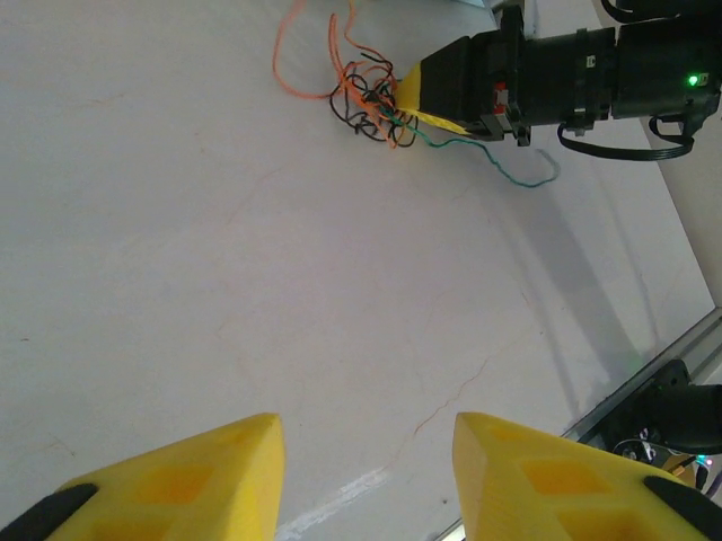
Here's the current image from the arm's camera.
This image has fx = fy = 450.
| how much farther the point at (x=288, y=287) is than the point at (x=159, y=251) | 36 millimetres |
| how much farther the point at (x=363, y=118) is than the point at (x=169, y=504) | 276 millimetres |
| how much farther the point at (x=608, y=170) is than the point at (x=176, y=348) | 331 millimetres |
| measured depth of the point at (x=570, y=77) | 268 millimetres |
